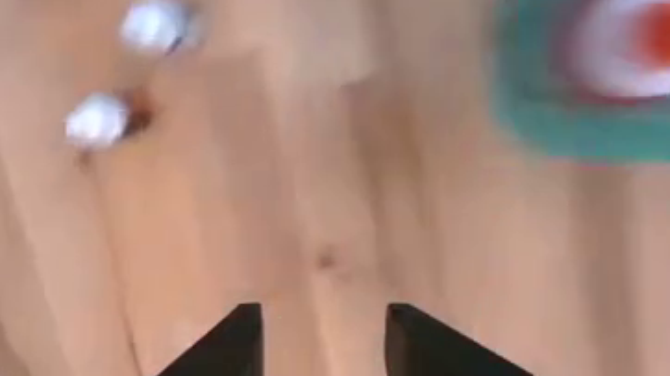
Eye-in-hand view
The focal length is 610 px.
How much approach distance remains between the fingertips and the orange cap located at (x=661, y=30) (inches)?
1.5
From the wrist cam's point of view, where is the orange cap located at (x=661, y=30) relative to the gripper's aim, horizontally and vertically (inches)? Count right and down as positive.
[2.8, -2.0]
